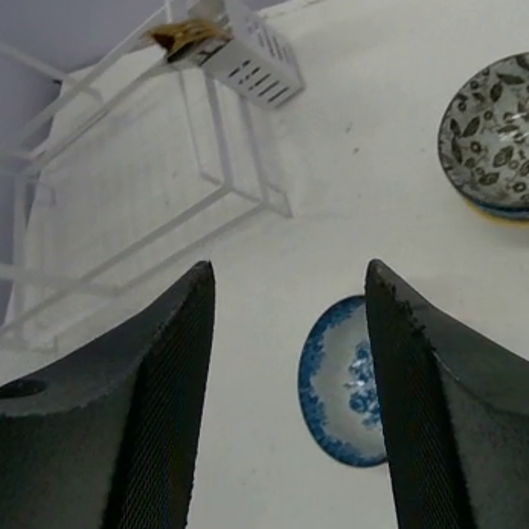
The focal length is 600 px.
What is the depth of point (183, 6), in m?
0.622
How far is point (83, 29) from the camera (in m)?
0.853
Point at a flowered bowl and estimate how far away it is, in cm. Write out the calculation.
Location: (337, 386)
Edges: (326, 311), (348, 463)
Span in the image = sqrt((348 - 326)**2 + (463 - 311)**2) = 154 px
True span ~ 10.9 cm
Distance = focal length * true span / span in the image = 600 * 10.9 / 154 = 42.5 cm
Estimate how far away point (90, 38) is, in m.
0.878
